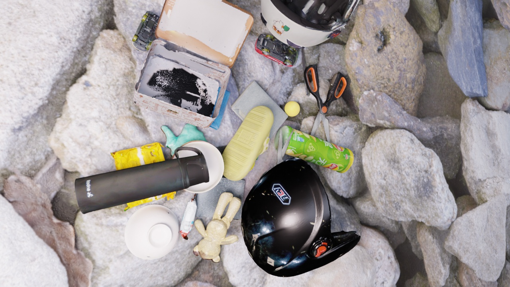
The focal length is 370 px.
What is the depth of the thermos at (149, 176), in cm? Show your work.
Edge pixels: (76, 198), (206, 163)
Real span across the line of sight: about 26.5 cm
Apparent span = sqrt((206 - 76)^2 + (198 - 163)^2) = 135 px
Distance = focal length * real span / apparent span = 370 * 26.5 / 135 = 72.6 cm
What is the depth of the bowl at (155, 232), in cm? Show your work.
Edge pixels: (151, 204), (151, 259)
Real span across the line of sight: about 11.6 cm
Apparent span = 259 - 204 = 55 px
Distance = focal length * real span / apparent span = 370 * 11.6 / 55 = 78.0 cm
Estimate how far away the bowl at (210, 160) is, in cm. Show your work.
Edge pixels: (200, 140), (200, 193)
Real span across the line of sight: about 11.5 cm
Apparent span = 193 - 140 = 53 px
Distance = focal length * real span / apparent span = 370 * 11.5 / 53 = 80.3 cm
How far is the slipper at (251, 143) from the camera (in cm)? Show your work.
Edge pixels: (270, 110), (226, 178)
Real span across the line of sight: about 19.2 cm
Apparent span = sqrt((270 - 226)^2 + (178 - 110)^2) = 81 px
Distance = focal length * real span / apparent span = 370 * 19.2 / 81 = 87.7 cm
